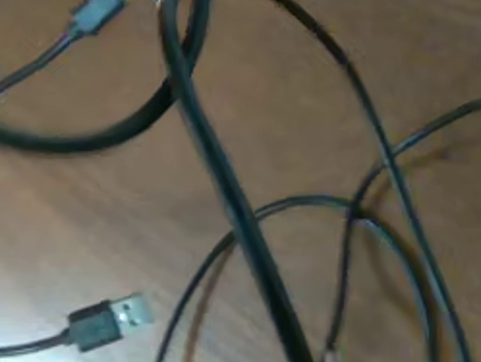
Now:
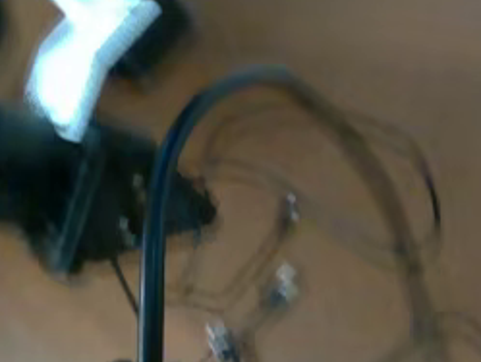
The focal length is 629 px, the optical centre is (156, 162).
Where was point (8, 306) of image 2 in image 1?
out of view
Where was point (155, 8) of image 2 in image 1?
out of view
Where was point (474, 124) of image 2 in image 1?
out of view
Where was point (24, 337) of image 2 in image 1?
out of view
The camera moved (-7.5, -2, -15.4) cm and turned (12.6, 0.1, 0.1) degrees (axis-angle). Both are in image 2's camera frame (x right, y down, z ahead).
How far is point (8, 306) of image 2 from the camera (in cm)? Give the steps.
Same point in image 1: out of view, so can't triangulate
Depth ≈ 64.3 cm
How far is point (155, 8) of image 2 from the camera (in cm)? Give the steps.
Same point in image 1: out of view, so can't triangulate
Depth ≈ 27.5 cm
